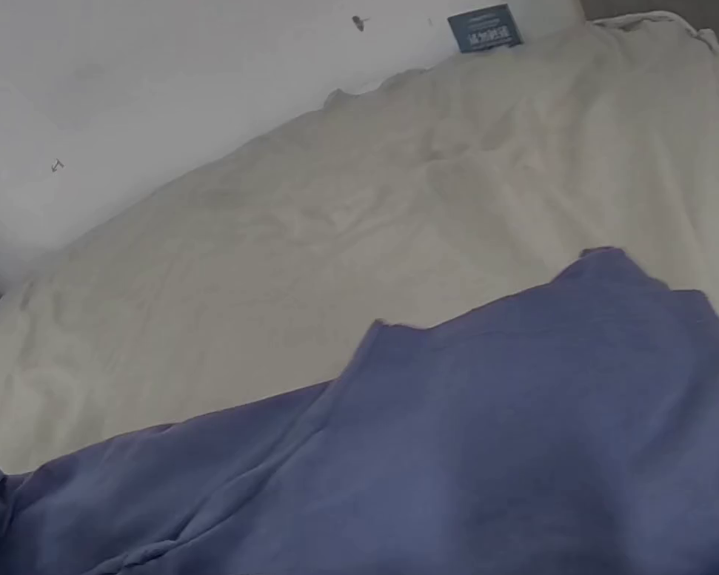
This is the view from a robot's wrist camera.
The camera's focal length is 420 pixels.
Input: Which has the larger distance to the camera, the spot at pixel (212, 525) or the spot at pixel (5, 316)?
Output: That would be the spot at pixel (5, 316).
Input: Is it the case that the spot at pixel (51, 101) is closer to the camera than the spot at pixel (353, 411)?
Output: no
Input: Of the spot at pixel (203, 194) and the spot at pixel (127, 483), which lies nearer to the camera?
Output: The spot at pixel (127, 483) sits closer.
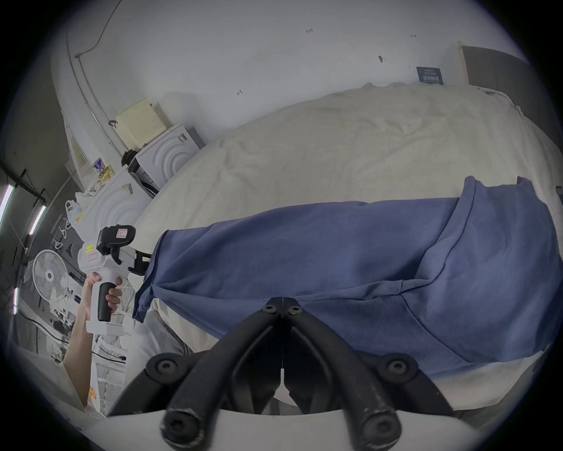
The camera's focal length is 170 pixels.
Input: Which has the larger distance to the camera, the spot at pixel (388, 208) or the spot at pixel (393, 313)?
Output: That would be the spot at pixel (388, 208).
Input: Is it the case that the spot at pixel (257, 326) is closer to the camera than the spot at pixel (201, 142)?
Output: yes
Input: Of the spot at pixel (241, 141) and the spot at pixel (264, 143), which lies nearer to the camera?
Output: The spot at pixel (264, 143) sits closer.
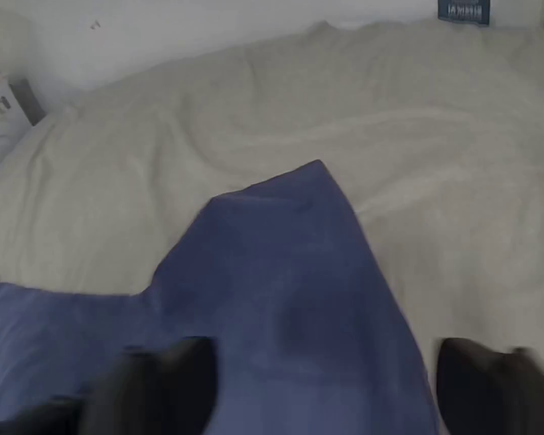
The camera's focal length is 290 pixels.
Input: Which has the larger distance to the camera, the spot at pixel (124, 266) or the spot at pixel (208, 106)?
Output: That would be the spot at pixel (208, 106).
Input: Is it the case that the spot at pixel (237, 9) is closer to the camera than the spot at pixel (386, 191)?
Output: no
Input: Of the spot at pixel (338, 30) and the spot at pixel (511, 87), which lies nearer to the camera?
Output: The spot at pixel (511, 87) sits closer.
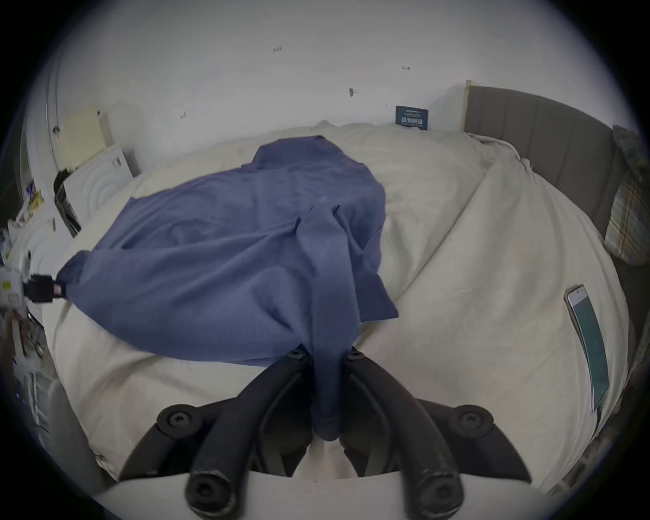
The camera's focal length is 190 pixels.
Input: Which has the larger distance to the camera, the spot at pixel (382, 236) or the spot at pixel (187, 308)?
Output: That would be the spot at pixel (382, 236).
Input: Is it the case that the spot at pixel (417, 156) is closer to the camera than the spot at pixel (428, 241)?
Output: no
Input: Of the spot at pixel (380, 142) and the spot at pixel (265, 263), which lies nearer to the camera?
Output: The spot at pixel (265, 263) sits closer.
